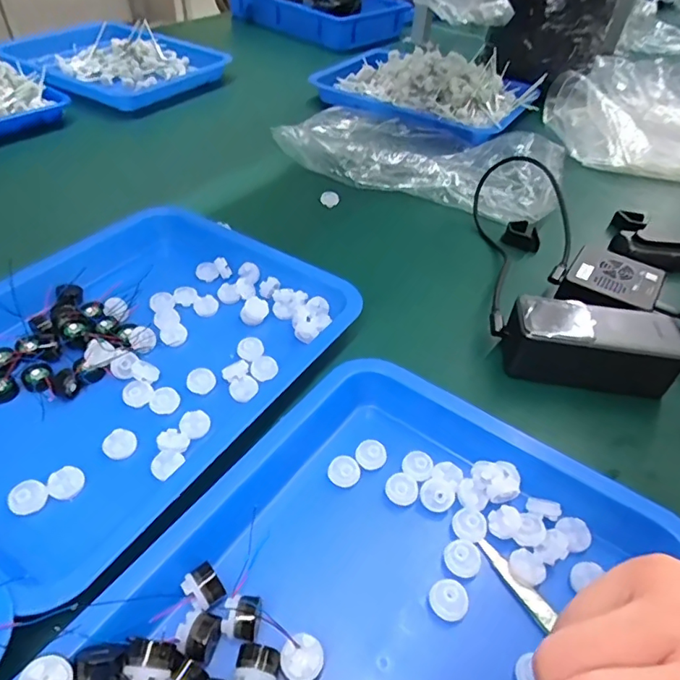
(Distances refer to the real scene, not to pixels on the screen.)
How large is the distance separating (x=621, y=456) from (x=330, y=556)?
230 millimetres

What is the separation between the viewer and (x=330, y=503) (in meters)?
0.338

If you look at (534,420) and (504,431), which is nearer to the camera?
(504,431)

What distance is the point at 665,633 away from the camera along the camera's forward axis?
0.131 m

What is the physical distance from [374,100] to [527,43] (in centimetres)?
29.7

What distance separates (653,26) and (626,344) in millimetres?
1790

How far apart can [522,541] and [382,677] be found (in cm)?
11.4

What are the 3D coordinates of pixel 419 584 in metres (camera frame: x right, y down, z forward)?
(0.047, 0.145, 0.309)

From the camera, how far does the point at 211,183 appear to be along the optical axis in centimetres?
68.9

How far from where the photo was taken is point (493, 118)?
0.753 metres

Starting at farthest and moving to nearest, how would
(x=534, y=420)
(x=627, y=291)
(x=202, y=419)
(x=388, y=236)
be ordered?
1. (x=388, y=236)
2. (x=627, y=291)
3. (x=534, y=420)
4. (x=202, y=419)

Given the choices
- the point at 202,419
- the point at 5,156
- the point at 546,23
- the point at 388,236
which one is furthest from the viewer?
the point at 546,23

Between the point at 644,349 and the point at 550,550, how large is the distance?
17.9 centimetres

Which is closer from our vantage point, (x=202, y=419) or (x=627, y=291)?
(x=202, y=419)

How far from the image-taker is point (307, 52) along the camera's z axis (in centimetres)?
110.0

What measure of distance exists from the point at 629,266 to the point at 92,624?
0.490 metres

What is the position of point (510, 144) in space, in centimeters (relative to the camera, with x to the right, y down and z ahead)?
(22.2, -25.5, 67.7)

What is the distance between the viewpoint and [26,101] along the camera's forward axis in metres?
0.693

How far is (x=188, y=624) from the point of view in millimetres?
268

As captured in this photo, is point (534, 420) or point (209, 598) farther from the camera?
point (534, 420)

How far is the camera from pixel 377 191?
2.073 ft

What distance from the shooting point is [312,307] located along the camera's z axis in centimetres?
45.1

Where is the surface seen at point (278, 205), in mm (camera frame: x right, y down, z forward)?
(-71, -157, 607)
